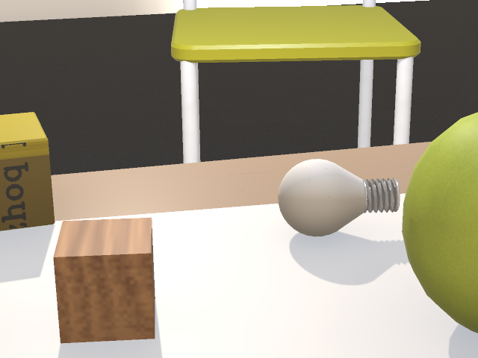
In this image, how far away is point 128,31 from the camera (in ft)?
13.950

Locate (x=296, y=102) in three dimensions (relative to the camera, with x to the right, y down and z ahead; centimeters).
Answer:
(18.5, -24.8, 303.4)

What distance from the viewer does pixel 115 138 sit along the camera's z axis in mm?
2675

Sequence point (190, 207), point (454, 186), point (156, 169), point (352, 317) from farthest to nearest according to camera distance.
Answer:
point (156, 169) > point (190, 207) > point (352, 317) > point (454, 186)

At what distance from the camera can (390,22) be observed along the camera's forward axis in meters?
1.794

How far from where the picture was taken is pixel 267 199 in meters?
0.417

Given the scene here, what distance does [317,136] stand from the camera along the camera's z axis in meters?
2.677

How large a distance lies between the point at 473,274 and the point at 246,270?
0.104 meters

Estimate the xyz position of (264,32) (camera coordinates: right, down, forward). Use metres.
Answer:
(0.047, -0.269, 1.712)

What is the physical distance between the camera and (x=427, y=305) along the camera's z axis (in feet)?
1.042

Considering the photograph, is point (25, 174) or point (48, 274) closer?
point (48, 274)

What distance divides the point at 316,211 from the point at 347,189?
0.61 inches

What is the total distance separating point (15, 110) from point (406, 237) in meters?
2.798

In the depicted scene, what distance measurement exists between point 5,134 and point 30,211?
0.109ft

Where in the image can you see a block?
(105, 280)

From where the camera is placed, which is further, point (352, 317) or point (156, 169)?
point (156, 169)

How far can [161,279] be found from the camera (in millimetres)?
339

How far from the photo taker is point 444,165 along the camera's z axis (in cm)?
27.4
